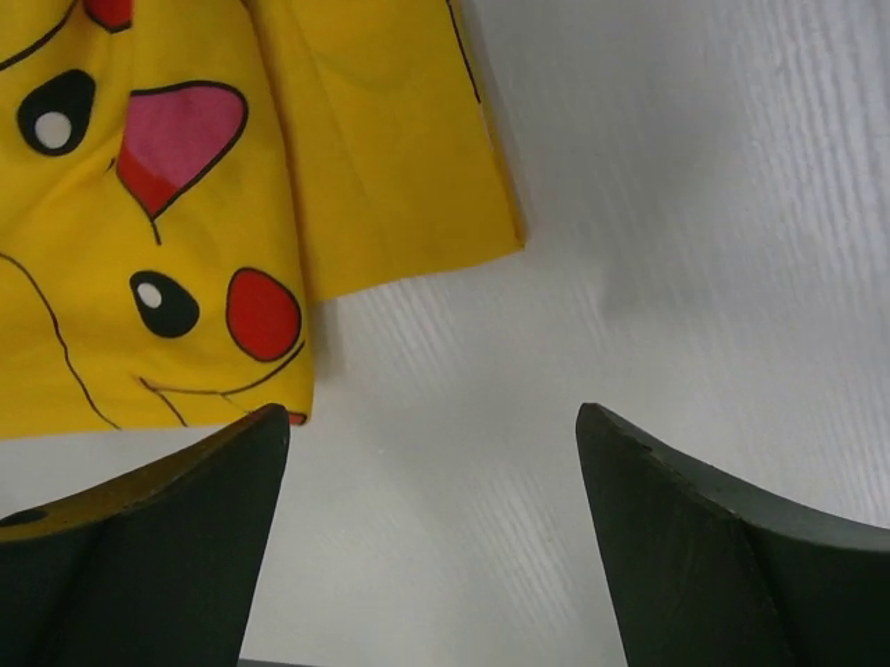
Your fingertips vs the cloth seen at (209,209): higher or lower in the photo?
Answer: Lower
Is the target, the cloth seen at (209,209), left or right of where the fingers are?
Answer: Left
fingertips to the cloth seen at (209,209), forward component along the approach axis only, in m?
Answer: ~0.068 m
